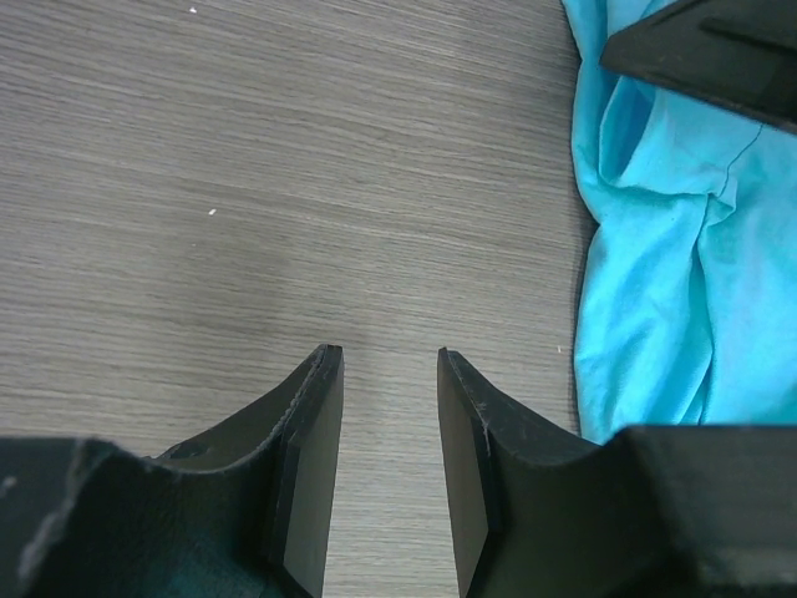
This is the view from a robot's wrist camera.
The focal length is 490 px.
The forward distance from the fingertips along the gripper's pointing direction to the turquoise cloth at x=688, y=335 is 0.085 metres.
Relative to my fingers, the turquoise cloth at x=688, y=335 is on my right.
